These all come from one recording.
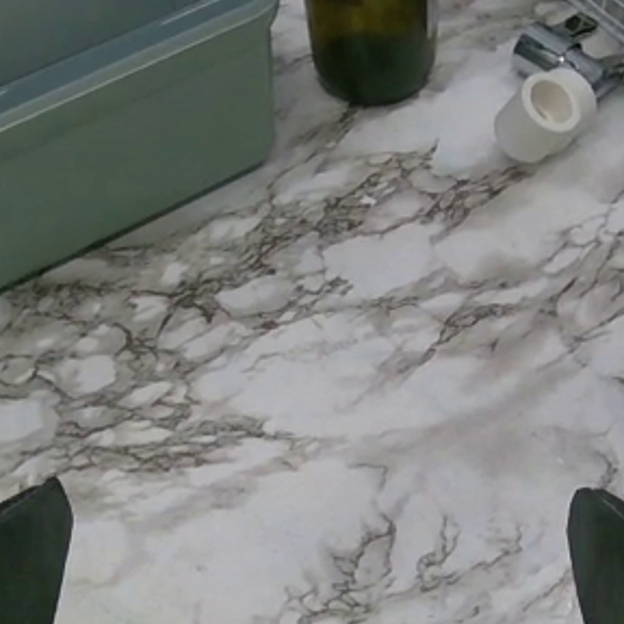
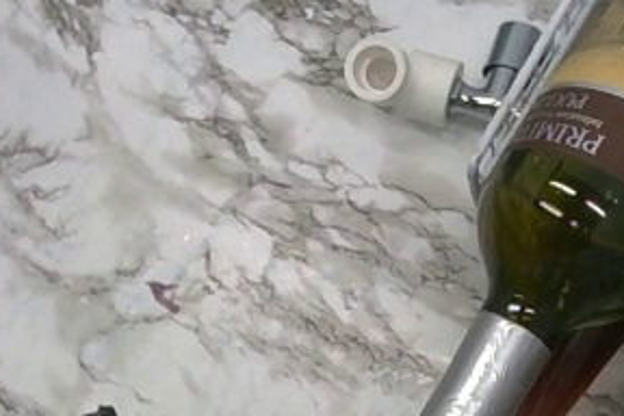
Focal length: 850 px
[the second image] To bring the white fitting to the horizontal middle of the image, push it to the left.
